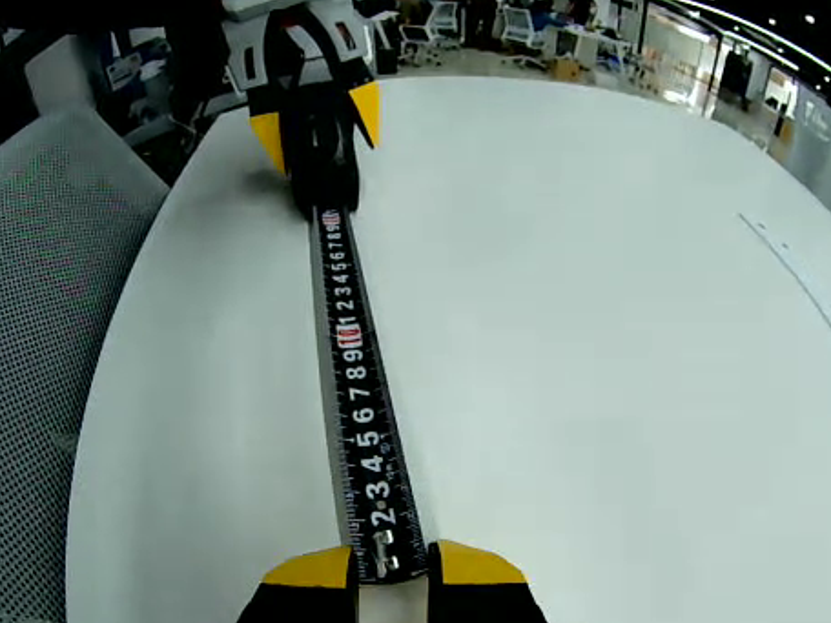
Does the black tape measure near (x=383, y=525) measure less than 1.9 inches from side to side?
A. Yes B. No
A
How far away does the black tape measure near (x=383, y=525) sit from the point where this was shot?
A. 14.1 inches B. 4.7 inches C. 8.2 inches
B
